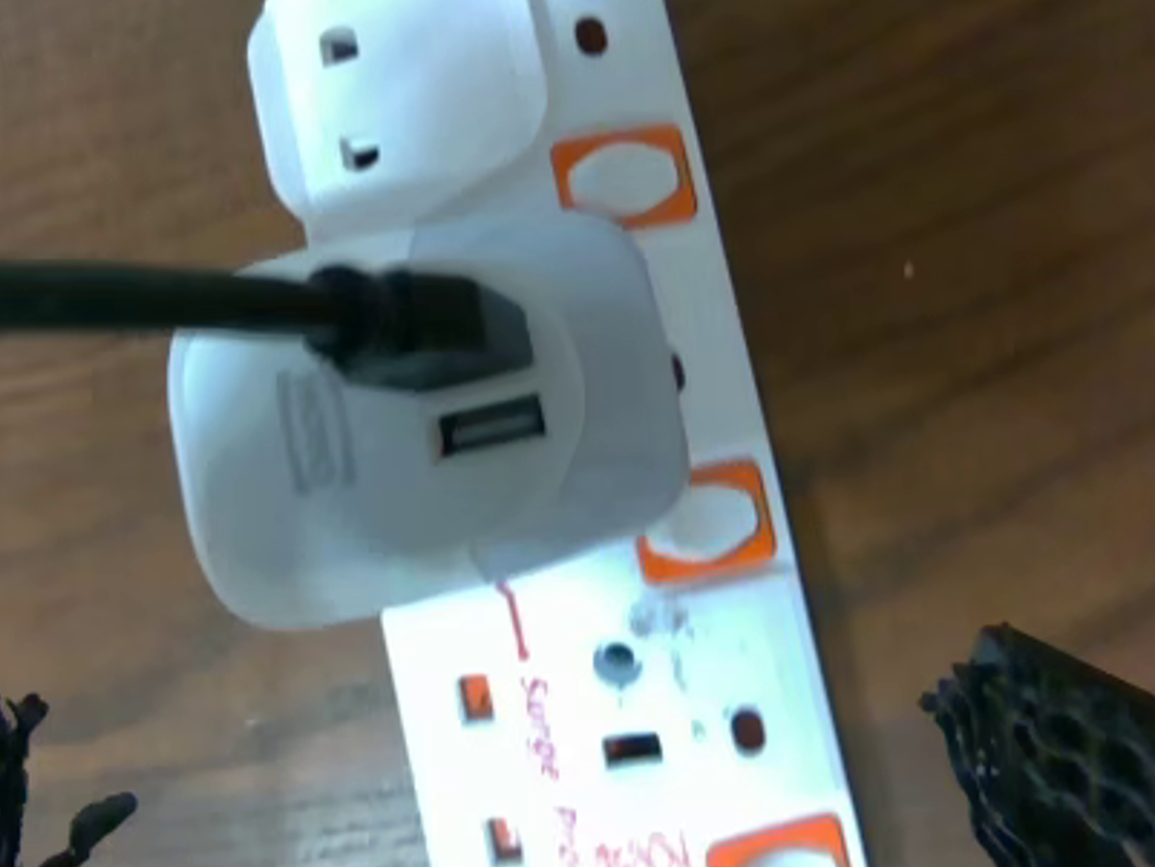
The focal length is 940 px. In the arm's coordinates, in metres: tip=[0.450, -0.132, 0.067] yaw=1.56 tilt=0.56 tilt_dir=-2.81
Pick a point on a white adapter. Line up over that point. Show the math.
White adapter: at (375, 496)
Where the gripper would land: (523, 661)
Error right in the picture ≈ -0.014 m
Error up in the picture ≈ 0.025 m
Picture right, in the arm's axes = (cos(yaw), sin(yaw)) = (cos(1.56), sin(1.56)) = (0.011, 1.000)
Picture up, in the arm's axes = (-sin(yaw), cos(yaw)) = (-1.000, 0.011)
Move = error right × picture right + error up × picture up = -0.014 × (0.011, 1.000) + 0.025 × (-1.000, 0.011) = (-0.025, -0.014) m
Goal = tip + move = (0.450, -0.132) + (-0.025, -0.014) = (0.425, -0.146) m
Distance to move = √((-0.025)² + (-0.014)²) = 0.029 m
Lined up already (within 0.02 m)? 0.029 ≥ 0.02, so no
